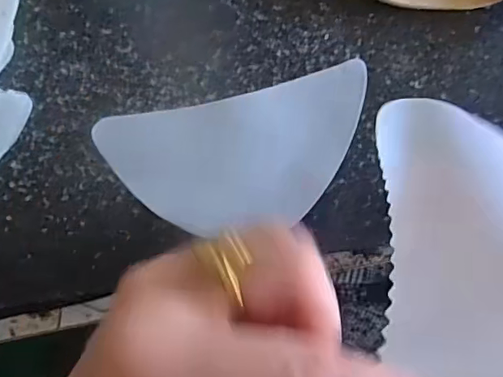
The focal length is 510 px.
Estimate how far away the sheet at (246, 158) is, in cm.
26.9
